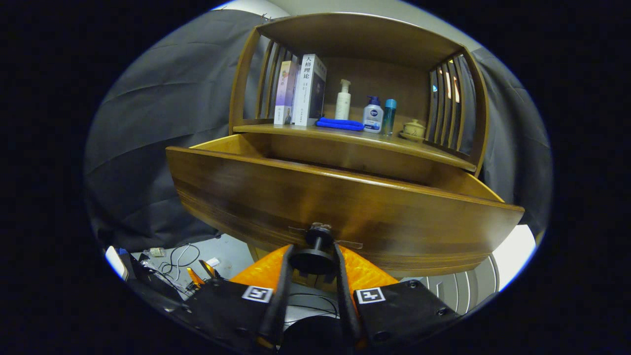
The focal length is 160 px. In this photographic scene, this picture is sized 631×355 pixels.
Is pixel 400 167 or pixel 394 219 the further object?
pixel 400 167

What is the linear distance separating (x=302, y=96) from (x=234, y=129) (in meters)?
0.200

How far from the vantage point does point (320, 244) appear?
0.129m

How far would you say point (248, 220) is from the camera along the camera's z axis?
0.163m

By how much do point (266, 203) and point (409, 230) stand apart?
0.429ft

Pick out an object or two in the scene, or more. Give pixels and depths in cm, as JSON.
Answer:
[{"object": "drawer", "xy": [339, 196], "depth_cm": 12.0}]

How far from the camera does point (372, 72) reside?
1.424ft

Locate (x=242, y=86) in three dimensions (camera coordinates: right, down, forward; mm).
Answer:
(-188, -273, 291)

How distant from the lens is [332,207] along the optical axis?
126 millimetres

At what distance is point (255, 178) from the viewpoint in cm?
13.3

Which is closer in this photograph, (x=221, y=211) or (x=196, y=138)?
(x=221, y=211)

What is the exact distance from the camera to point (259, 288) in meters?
0.065

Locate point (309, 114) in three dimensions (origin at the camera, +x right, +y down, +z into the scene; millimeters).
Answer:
(-29, -219, 403)

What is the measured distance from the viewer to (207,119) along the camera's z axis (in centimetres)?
65.6

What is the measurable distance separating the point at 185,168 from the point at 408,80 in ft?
2.311

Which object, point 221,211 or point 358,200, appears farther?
point 221,211

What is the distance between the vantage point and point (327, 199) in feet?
0.406

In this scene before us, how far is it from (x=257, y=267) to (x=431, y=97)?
27.09 inches
